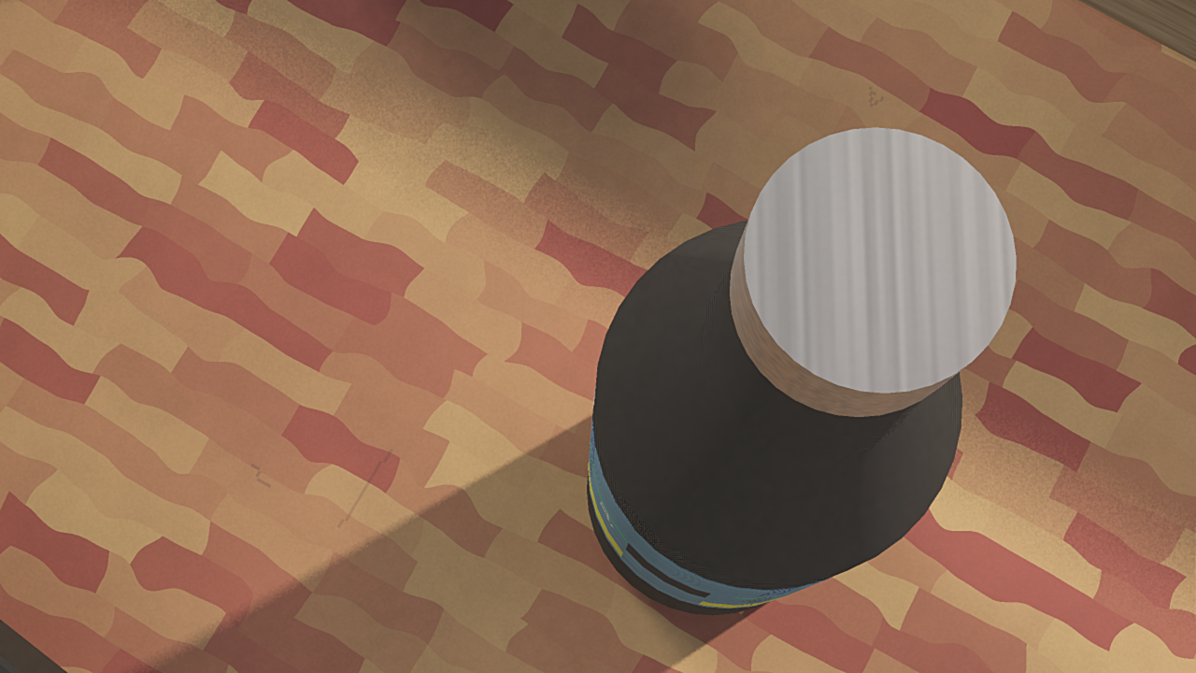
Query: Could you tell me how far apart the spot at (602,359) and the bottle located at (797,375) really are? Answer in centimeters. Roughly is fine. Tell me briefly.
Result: They're about 9 cm apart.
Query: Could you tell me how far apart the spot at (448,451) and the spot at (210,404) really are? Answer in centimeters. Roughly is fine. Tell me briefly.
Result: Estimated: 6 cm.
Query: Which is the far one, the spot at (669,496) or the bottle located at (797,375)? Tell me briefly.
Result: The spot at (669,496) is the more distant one.
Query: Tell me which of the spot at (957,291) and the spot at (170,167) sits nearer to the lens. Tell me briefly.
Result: Should be the spot at (957,291).
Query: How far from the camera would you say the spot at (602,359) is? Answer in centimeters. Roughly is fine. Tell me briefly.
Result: Close to 28 cm.
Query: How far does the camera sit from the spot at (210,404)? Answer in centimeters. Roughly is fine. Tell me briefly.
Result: Approximately 42 cm.
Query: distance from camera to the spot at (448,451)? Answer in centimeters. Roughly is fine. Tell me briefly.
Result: Somewhere near 42 cm.
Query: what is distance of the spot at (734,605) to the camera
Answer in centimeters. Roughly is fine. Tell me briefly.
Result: Looks like 35 cm.
